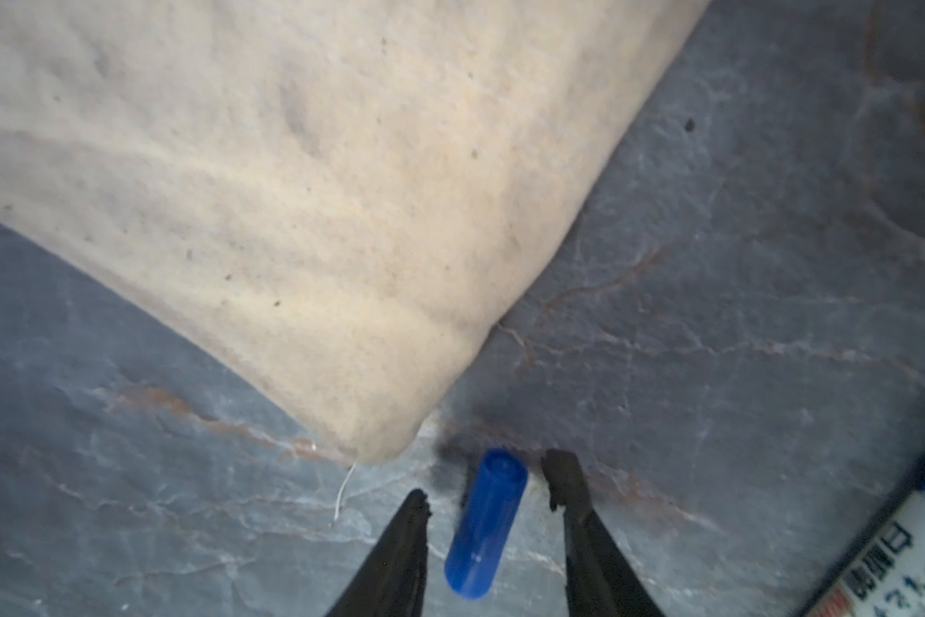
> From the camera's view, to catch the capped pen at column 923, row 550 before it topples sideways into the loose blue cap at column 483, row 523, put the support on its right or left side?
left
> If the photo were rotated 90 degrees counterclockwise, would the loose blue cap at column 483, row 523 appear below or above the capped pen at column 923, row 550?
below
